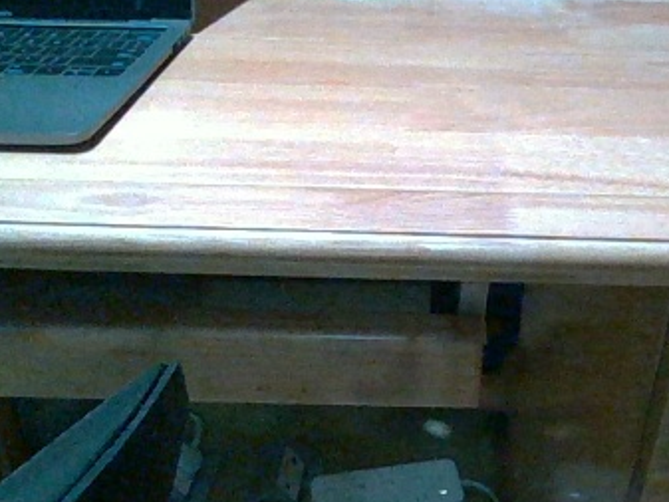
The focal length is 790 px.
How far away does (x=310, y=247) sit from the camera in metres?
0.350

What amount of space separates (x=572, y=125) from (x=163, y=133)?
8.93 inches

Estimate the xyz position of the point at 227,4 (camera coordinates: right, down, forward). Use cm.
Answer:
(-8.6, -20.1, 64.7)

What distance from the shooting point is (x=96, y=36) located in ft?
1.846

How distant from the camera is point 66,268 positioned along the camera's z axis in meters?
0.368

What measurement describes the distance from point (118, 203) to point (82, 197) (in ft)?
0.062

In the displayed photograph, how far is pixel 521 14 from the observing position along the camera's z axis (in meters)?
0.618

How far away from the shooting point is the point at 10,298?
398mm

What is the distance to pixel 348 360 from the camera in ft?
1.269

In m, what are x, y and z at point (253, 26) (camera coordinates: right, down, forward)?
(-0.061, -0.170, 0.601)

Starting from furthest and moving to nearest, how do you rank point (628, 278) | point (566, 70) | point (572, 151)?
point (566, 70)
point (572, 151)
point (628, 278)

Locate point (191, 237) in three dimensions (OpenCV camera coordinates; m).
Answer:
(-0.062, -0.006, 0.356)

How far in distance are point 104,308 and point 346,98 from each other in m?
0.186

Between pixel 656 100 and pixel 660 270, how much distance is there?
0.585 ft

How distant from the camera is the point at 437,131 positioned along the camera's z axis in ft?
1.425

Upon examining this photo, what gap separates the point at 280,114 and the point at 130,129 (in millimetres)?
83

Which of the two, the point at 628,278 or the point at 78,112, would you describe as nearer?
the point at 628,278

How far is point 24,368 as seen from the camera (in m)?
0.405

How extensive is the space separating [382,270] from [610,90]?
22.8cm

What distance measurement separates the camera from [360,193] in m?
0.379

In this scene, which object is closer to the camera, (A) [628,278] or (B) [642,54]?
(A) [628,278]

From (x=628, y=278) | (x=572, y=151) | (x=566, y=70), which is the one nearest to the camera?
(x=628, y=278)

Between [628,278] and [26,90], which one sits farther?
[26,90]
